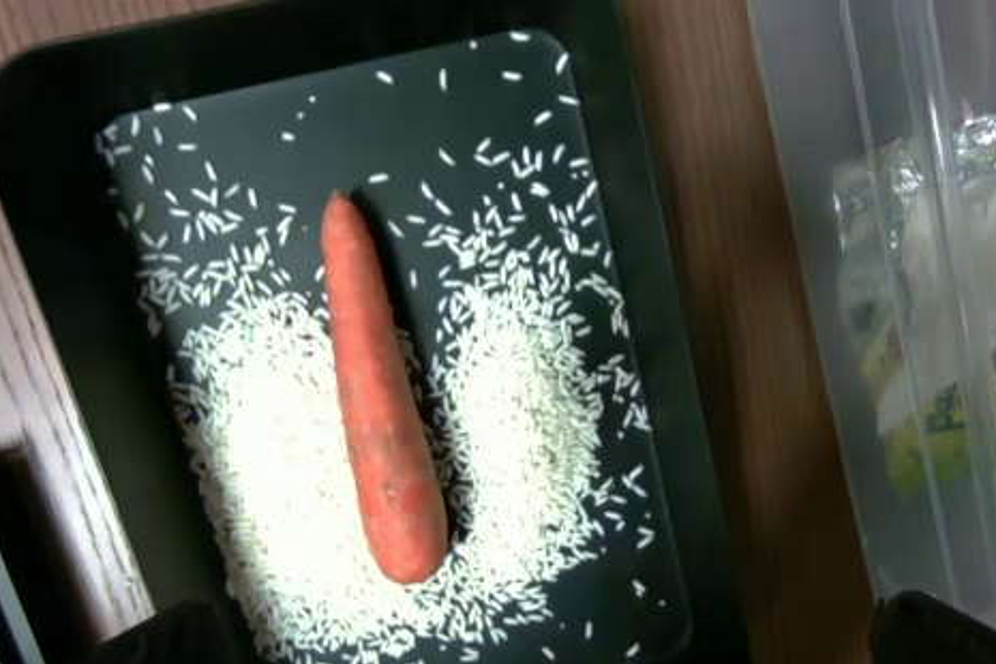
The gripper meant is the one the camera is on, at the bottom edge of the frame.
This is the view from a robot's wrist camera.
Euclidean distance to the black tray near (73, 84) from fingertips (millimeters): 224
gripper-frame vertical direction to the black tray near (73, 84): up
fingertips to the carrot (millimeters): 154
